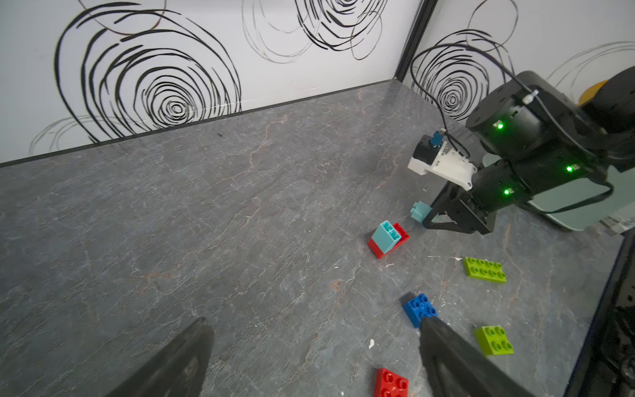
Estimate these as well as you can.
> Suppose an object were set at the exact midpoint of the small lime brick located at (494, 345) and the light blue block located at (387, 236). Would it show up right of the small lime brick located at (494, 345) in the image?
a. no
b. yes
a. no
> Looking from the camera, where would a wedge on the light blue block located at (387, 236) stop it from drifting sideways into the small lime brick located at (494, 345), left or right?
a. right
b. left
a. right
